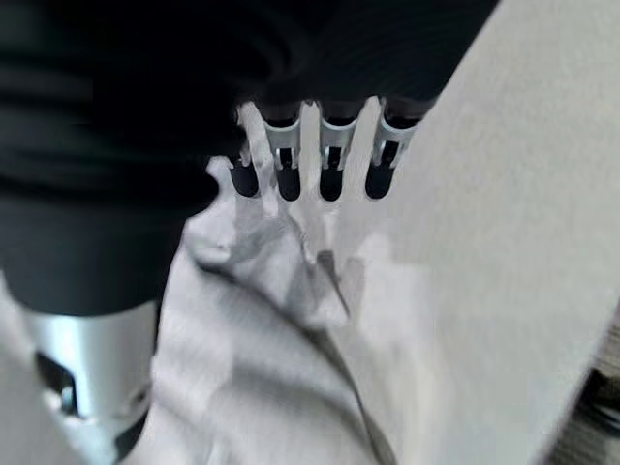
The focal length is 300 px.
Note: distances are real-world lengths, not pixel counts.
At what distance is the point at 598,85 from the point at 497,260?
0.138 meters

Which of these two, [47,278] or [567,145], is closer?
[47,278]

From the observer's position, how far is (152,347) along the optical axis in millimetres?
79

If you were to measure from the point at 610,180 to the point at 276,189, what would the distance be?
0.216 meters

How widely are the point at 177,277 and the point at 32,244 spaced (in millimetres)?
173

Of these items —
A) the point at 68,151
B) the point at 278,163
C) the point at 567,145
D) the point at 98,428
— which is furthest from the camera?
the point at 567,145

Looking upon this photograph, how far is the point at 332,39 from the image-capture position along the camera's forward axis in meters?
0.058

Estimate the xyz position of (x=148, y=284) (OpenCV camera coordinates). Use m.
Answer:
(-0.032, 0.008, 0.067)

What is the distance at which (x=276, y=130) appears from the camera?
12.5cm

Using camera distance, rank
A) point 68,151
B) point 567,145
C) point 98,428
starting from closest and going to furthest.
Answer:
point 68,151
point 98,428
point 567,145

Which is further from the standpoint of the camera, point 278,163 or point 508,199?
point 508,199

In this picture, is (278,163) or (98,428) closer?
(98,428)

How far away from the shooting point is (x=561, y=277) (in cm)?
19.1

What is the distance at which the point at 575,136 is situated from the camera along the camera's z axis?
20.2 cm

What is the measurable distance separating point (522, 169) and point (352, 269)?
5.20 inches

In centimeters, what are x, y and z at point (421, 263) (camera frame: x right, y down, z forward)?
(8.6, 1.1, 20.9)

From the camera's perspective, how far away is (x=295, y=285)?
0.210 m

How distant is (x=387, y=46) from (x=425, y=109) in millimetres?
44

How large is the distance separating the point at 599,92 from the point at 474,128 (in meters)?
0.082

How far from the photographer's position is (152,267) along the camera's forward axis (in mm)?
65

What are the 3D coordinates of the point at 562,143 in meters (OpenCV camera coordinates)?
(0.177, -0.069, 0.203)

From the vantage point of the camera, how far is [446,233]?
0.209 meters

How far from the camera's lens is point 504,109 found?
21.4cm
